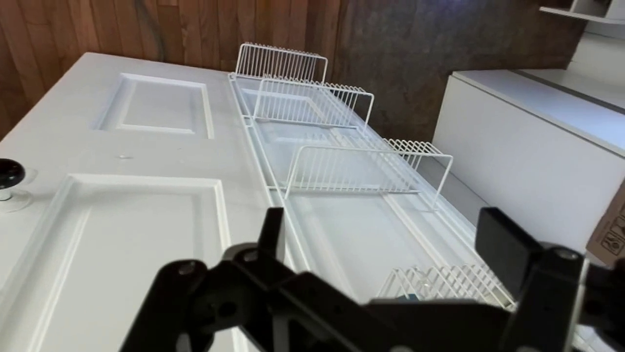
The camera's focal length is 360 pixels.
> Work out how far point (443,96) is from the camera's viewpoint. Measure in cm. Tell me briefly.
Point (443,96) appears at a camera distance of 153.0 centimetres.
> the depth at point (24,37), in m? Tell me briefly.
From the lens, point (24,37) is about 1.025 metres away.
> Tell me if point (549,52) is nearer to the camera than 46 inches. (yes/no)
No
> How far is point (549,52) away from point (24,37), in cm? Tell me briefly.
Straight-line distance, point (549,52) to point (24,37): 193.9 centimetres.
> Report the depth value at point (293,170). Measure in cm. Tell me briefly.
Point (293,170) is at a depth of 68.4 centimetres.
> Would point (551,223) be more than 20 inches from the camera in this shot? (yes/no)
Yes
